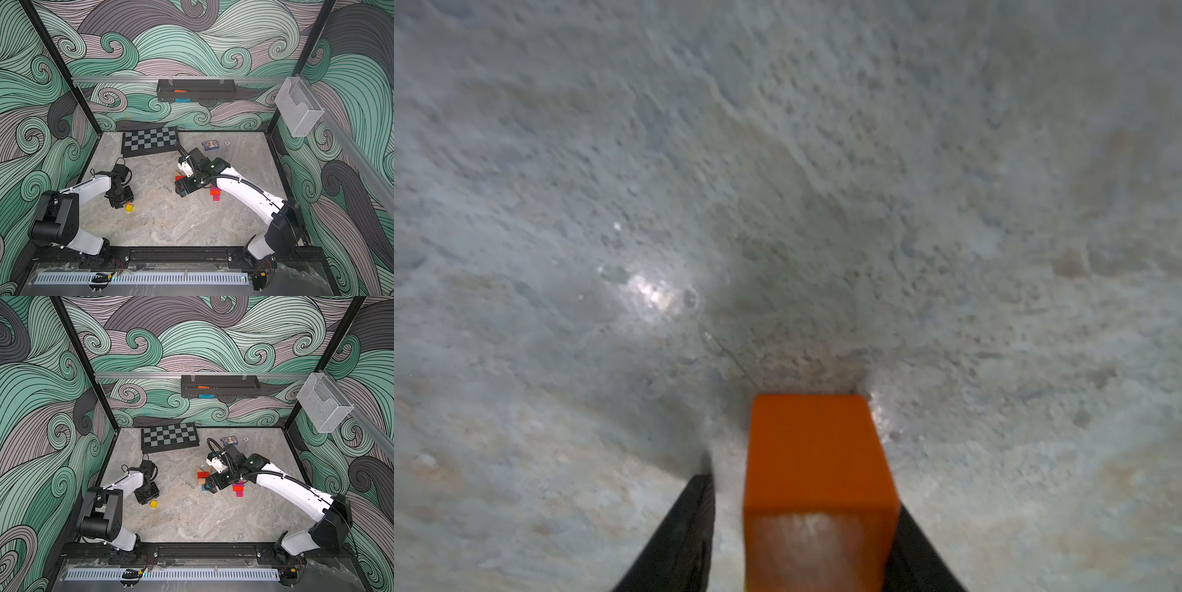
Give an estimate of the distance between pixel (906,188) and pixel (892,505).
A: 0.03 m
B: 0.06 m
B
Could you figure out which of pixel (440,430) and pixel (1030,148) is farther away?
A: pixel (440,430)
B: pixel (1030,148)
A
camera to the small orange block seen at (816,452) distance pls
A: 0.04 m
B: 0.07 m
B
